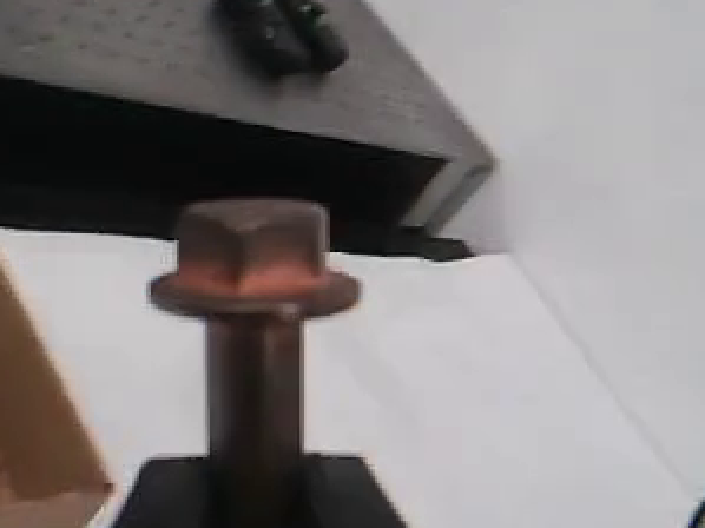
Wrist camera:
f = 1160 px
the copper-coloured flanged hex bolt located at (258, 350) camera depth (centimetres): 10.6
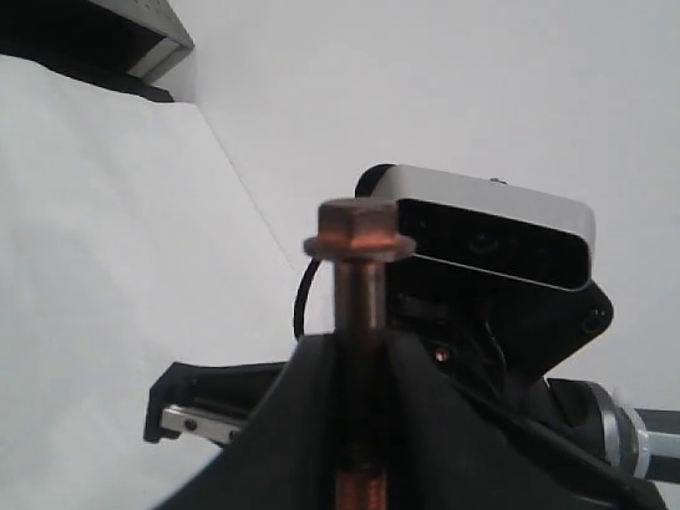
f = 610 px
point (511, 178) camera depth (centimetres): 71.4
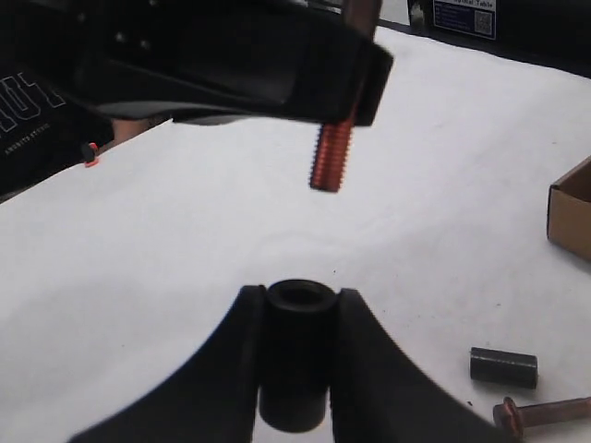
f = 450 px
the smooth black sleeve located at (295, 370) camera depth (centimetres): 10.7
